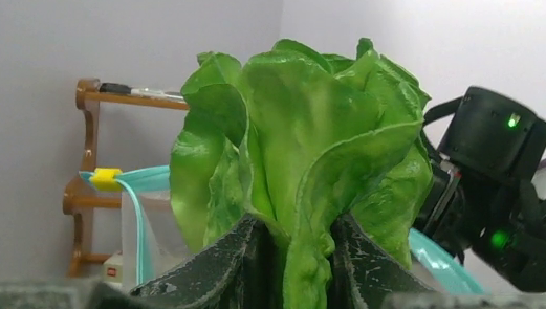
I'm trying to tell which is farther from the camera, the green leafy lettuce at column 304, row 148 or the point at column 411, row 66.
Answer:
point at column 411, row 66
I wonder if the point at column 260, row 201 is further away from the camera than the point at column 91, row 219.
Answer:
nope
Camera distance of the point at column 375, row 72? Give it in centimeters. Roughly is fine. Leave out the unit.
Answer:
14
